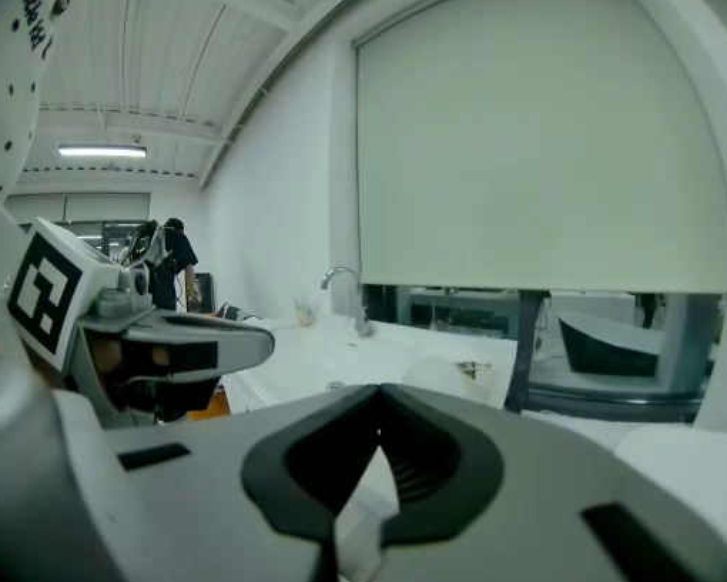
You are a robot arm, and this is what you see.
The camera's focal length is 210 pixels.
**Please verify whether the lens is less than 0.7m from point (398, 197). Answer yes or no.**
No

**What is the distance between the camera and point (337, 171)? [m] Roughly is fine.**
Around 0.96m.

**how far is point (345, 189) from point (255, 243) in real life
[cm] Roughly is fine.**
Around 101cm, point to point.

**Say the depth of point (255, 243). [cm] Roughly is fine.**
About 164cm from the camera.

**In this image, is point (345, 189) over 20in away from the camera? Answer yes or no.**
Yes

